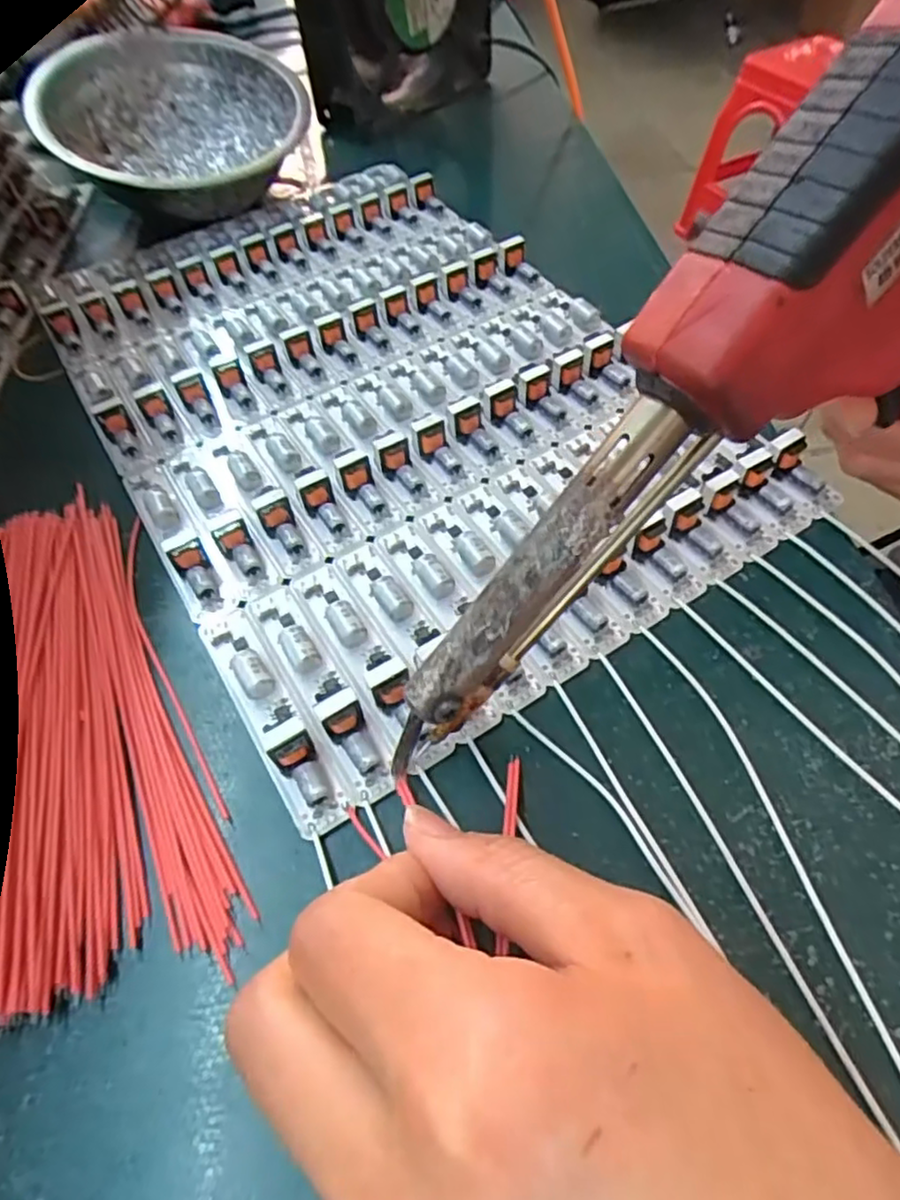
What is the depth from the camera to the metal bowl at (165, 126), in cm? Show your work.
Edges: (22, 116), (311, 116)
Actual size across the line of sight ≈ 15.3 cm
Size in pixels = 311 − 22 = 289 px
Focal length ≈ 670 px
Depth = focal length × actual size / size in pixels = 670 × 15.3 / 289 = 35.5 cm
